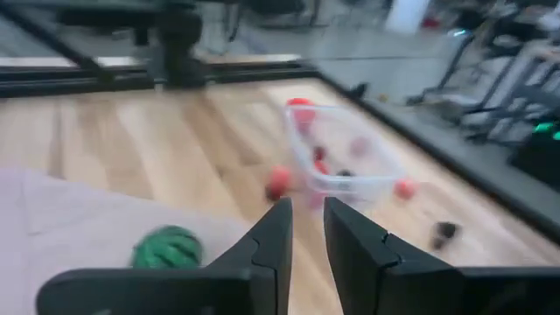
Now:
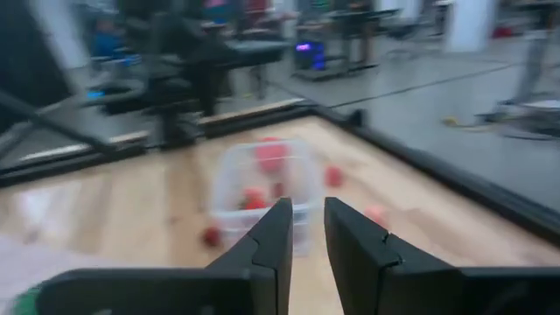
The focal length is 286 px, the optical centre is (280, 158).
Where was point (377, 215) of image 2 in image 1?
[410, 185]
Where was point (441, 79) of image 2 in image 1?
[380, 54]
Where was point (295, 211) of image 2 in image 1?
[385, 179]
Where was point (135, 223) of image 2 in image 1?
[180, 168]
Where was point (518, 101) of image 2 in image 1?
[436, 91]
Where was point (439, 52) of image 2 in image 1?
[382, 27]
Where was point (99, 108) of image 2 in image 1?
[55, 13]
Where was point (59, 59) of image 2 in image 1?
out of view
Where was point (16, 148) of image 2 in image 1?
out of view
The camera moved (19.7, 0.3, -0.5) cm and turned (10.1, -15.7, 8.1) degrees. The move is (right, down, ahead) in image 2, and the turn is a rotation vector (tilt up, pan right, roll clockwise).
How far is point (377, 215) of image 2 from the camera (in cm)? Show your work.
Match in image 1: (410, 185)
Lens distortion: small
With the camera's turn undone = (410, 185) rotated by (-10.1, 15.7, -8.1) degrees = (535, 218)
Parallax in x = 535 - 377 = 158 px
Pixels from centre = 535 - 280 = 255 px
Depth = (focal length × move right - pixels from centre × move ahead) / parallax = (286 × 19.7 - 255 × (-0.5)) / 158 = (5634.2 - (-127.5)) / 158 = 5761.7 / 158 = 36.5 cm
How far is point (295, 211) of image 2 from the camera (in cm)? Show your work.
Match in image 1: (385, 179)
Lens distortion: small
With the camera's turn undone = (385, 179) rotated by (-10.1, 15.7, -8.1) degrees = (498, 214)
Parallax in x = 498 - 295 = 203 px
Pixels from centre = 498 - 280 = 218 px
Depth = (focal length × move right - pixels from centre × move ahead) / parallax = (286 × 19.7 - 218 × (-0.5)) / 203 = (5634.2 - (-109)) / 203 = 5743.2 / 203 = 28.3 cm
